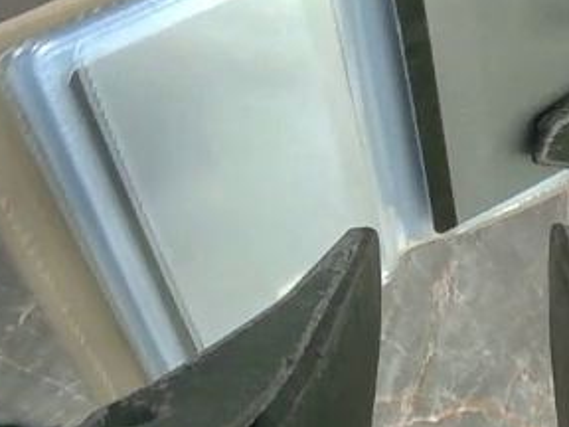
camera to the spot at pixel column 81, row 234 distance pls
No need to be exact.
16cm
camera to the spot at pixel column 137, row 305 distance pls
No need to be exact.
18cm
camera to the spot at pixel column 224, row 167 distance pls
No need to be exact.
17cm
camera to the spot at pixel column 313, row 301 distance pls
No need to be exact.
11cm
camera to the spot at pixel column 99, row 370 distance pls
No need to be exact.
18cm
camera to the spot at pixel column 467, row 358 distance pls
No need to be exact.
38cm
